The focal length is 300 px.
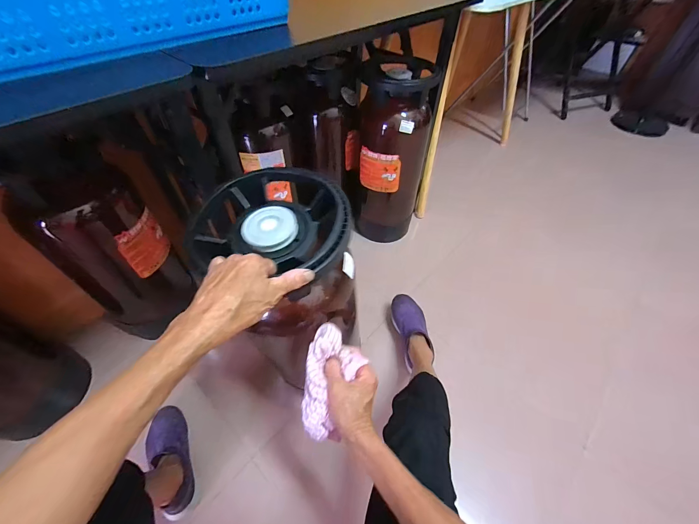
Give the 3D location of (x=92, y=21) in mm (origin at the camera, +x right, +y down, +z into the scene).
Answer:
(-320, -300, 373)

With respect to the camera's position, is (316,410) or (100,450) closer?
(100,450)

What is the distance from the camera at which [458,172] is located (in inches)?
84.98

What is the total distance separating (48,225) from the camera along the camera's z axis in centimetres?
60.7

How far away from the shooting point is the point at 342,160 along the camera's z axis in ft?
3.532

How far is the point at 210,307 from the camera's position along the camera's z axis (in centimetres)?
27.5

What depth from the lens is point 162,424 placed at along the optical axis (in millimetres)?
718

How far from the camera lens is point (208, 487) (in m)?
0.687

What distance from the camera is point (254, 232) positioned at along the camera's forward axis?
1.363ft

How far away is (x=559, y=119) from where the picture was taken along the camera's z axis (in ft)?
6.512

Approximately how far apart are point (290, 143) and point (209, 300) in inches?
29.37

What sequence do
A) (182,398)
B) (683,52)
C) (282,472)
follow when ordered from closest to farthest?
(282,472), (182,398), (683,52)

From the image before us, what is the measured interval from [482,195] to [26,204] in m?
2.178

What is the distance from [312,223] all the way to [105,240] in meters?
0.572

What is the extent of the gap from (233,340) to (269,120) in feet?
2.108

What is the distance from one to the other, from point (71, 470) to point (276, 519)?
24.97 inches

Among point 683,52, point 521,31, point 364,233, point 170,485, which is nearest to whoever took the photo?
point 170,485

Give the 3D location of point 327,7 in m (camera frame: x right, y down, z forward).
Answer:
(-0.073, -0.865, 1.016)

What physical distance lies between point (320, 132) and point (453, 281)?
2.290 ft

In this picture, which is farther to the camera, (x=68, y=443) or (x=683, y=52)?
(x=683, y=52)

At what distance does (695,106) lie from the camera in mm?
1818

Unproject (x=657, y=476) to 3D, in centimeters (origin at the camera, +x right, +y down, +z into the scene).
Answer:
(62.0, 43.1, 60.2)

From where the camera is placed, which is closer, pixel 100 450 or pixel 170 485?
pixel 100 450
